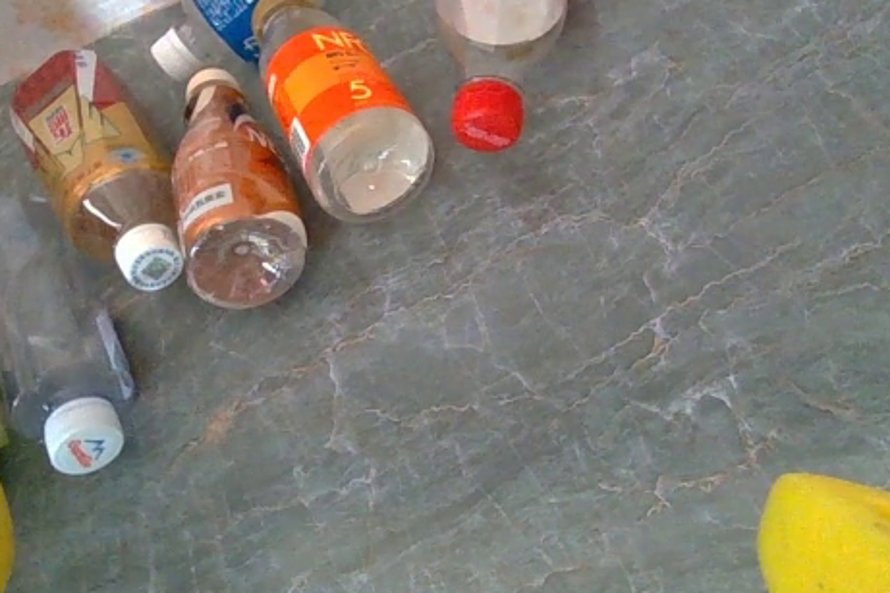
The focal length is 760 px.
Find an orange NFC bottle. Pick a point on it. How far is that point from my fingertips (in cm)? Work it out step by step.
Where the fingertips would meet: pixel (385, 509), depth ≈ 9.3 cm
Orange NFC bottle: pixel (363, 149), depth ≈ 33.1 cm
Forward = object depth - fingertip depth = 33.1 - 9.3 = 23.8 cm
Right of the fingertips ≈ -0.8 cm
Down from the fingertips ≈ -6.8 cm
Straight-line distance = √(forward² + right² + down²) = √(23.8² + (-0.8)² + (-6.8)²) = 24.8 cm
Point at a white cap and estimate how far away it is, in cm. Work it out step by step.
Position in the image: (85, 439)
Opposite edges: (46, 448), (121, 423)
Size in the image = √((121 - 46)² + (448 - 423)²) = 79 px
Real size ≈ 3.3 cm
Distance = focal length · real size / size in the image = 760 · 3.3 / 79 = 31.7 cm
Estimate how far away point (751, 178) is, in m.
0.29
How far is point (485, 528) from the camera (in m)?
0.27
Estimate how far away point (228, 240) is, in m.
0.33
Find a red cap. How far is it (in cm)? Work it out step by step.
Position in the image: (487, 107)
Opposite edges: (487, 78), (487, 151)
Size in the image = 151 - 78 = 73 px
Real size ≈ 3.1 cm
Distance = focal length · real size / size in the image = 760 · 3.1 / 73 = 32.3 cm
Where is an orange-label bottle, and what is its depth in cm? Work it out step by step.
Position in the image: (325, 76)
Opposite edges: (276, 112), (376, 59)
Size in the image = √((376 - 276)² + (112 - 59)²) = 113 px
Real size ≈ 5.3 cm
Distance = focal length · real size / size in the image = 760 · 5.3 / 113 = 35.6 cm
